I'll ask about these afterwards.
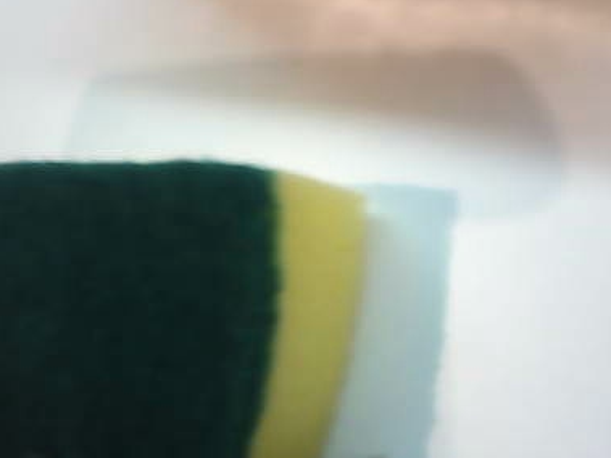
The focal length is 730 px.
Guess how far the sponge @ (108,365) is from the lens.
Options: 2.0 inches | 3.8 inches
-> 3.8 inches
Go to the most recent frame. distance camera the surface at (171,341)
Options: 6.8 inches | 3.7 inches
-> 3.7 inches
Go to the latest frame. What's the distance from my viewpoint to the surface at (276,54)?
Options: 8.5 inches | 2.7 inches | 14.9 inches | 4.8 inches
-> 4.8 inches
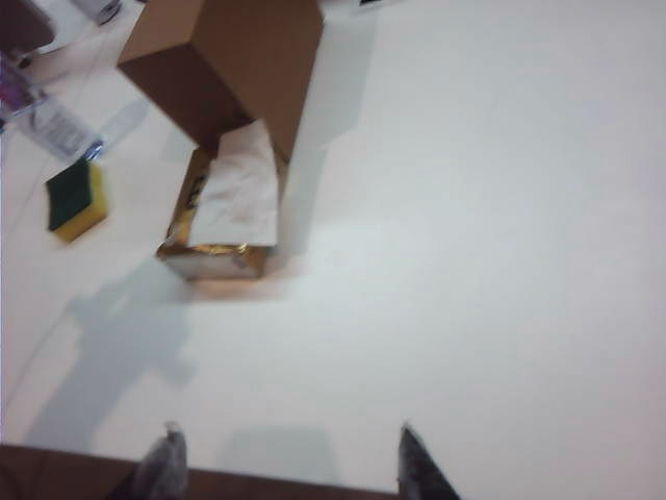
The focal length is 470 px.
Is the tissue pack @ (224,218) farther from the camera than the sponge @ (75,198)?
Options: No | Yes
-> No
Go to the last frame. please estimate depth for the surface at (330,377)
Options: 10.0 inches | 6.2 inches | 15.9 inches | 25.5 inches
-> 15.9 inches
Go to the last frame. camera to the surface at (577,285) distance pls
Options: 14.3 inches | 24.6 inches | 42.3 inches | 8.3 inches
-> 14.3 inches
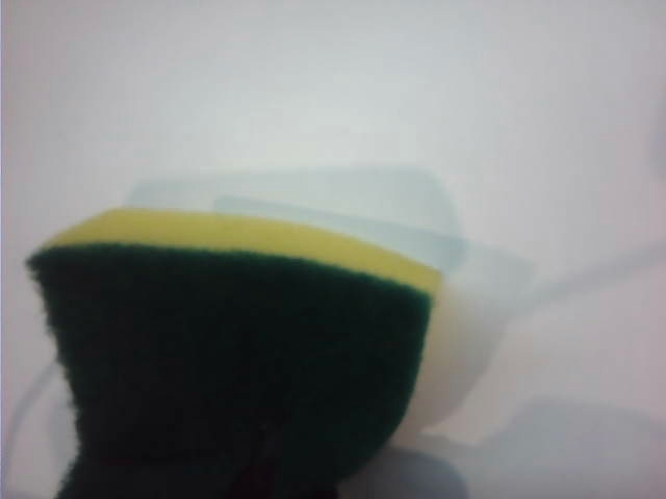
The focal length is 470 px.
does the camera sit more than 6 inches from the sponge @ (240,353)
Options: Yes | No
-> No
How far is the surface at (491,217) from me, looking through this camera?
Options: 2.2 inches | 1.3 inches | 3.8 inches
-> 3.8 inches
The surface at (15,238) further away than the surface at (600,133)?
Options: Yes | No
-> Yes
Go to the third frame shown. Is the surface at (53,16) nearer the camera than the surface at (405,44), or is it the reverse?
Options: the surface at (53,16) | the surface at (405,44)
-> the surface at (405,44)
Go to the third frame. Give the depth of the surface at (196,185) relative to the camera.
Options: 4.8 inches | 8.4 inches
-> 4.8 inches
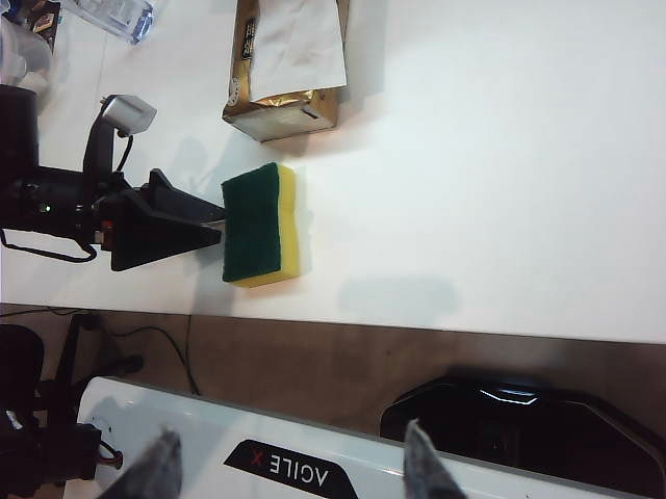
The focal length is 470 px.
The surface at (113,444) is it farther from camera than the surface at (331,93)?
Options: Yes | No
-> Yes
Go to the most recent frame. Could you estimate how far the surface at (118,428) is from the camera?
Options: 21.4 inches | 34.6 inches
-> 21.4 inches
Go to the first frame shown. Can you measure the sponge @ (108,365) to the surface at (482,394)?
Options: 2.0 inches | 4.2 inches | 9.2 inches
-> 2.0 inches
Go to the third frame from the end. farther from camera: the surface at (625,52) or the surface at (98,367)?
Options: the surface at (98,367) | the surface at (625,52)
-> the surface at (98,367)
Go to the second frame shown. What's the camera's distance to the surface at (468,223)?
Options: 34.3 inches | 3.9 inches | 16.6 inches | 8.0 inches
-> 16.6 inches
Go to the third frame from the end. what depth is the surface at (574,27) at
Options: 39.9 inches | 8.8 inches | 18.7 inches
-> 18.7 inches
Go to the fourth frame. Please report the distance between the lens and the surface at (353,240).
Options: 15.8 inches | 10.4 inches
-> 15.8 inches
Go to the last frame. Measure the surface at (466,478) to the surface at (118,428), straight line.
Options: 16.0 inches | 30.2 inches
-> 16.0 inches
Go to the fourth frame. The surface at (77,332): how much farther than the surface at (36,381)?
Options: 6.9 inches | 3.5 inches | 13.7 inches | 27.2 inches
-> 13.7 inches
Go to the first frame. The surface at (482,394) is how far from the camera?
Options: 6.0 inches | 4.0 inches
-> 4.0 inches
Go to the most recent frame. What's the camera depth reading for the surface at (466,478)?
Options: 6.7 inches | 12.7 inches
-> 12.7 inches
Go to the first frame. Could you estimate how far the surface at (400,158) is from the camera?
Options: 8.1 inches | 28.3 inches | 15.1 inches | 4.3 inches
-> 4.3 inches
